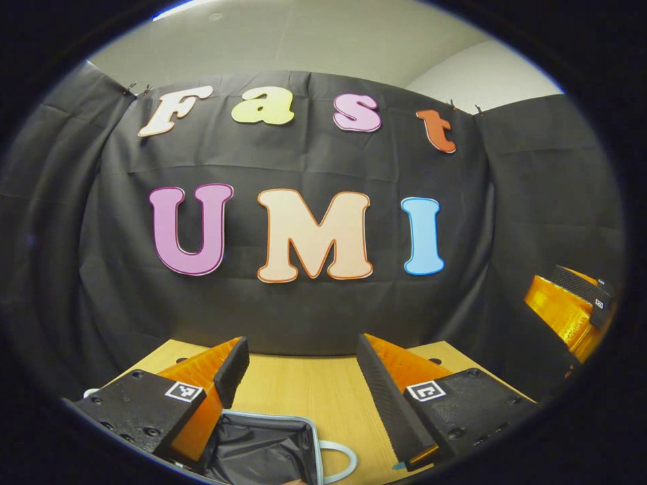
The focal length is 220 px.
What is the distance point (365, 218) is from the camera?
0.618 m

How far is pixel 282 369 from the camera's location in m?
0.538

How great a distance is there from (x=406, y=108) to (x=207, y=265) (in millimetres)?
950

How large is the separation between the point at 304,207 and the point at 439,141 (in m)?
0.636

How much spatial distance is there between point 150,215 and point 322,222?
54.1 cm

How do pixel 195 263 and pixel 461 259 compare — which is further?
pixel 461 259

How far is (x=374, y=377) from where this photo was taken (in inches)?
3.61

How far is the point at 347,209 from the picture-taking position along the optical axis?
1.971ft

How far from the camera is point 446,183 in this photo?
0.688 metres

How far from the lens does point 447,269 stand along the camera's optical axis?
2.317ft

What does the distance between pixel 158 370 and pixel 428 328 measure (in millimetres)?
959

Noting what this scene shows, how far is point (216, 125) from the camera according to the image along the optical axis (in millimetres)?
533

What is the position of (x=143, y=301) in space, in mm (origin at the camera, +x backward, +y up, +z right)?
(-524, -232, -617)

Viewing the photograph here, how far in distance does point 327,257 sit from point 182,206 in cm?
46.0

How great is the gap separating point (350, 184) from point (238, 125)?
1.354ft

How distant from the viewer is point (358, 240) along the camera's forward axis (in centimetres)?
61.4

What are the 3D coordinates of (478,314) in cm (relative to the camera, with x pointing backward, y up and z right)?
(-69.1, -33.7, 66.5)

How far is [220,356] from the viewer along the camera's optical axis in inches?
3.75

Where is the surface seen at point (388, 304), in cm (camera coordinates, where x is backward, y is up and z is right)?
(-65.6, -22.6, 21.6)

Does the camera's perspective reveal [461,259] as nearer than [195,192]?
No
